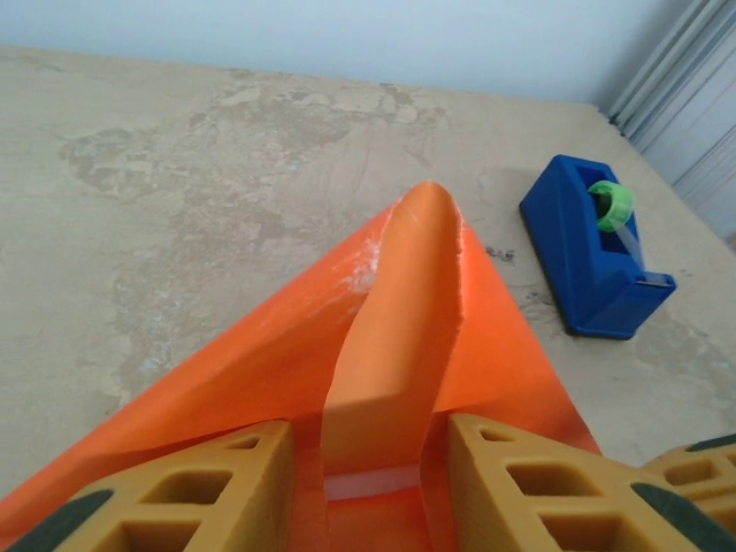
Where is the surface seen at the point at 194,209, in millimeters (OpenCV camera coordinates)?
(-126, -47, 335)

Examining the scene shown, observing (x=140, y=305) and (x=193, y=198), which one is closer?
(x=140, y=305)

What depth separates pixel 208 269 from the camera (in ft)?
1.000

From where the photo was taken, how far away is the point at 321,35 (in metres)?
0.519

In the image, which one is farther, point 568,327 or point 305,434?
point 568,327

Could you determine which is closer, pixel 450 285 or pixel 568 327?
pixel 450 285

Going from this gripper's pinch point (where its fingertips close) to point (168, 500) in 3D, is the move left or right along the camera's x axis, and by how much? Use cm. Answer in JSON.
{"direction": "left", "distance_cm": 3.1}

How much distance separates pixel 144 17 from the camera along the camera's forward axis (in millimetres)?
453

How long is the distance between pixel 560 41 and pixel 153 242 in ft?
2.010

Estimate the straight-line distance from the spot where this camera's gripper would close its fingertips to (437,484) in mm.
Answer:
18

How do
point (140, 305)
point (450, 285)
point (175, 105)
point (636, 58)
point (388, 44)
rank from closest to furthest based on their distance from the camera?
1. point (450, 285)
2. point (140, 305)
3. point (175, 105)
4. point (388, 44)
5. point (636, 58)

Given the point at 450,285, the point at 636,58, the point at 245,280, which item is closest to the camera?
the point at 450,285

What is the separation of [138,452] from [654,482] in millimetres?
83

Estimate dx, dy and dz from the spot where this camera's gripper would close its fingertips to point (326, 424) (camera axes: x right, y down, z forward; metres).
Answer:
(-0.008, -0.004, -0.006)

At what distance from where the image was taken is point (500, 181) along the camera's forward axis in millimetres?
468

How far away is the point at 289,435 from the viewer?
0.088 metres

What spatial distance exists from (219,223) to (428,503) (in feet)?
0.917

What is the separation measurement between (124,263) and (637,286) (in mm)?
350

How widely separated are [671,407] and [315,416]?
0.356 meters

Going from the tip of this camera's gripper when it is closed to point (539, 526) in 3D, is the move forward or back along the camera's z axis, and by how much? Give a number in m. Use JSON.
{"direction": "back", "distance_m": 0.039}

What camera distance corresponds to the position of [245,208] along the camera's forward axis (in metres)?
0.348

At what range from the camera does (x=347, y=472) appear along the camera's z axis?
0.303ft

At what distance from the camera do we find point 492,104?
576mm

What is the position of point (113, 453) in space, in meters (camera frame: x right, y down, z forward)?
(-0.044, 0.031, 0.077)

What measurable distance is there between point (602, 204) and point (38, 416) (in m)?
0.407

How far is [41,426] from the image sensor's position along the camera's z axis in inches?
8.70

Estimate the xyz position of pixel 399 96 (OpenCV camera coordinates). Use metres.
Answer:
(0.042, -0.207, 0.523)
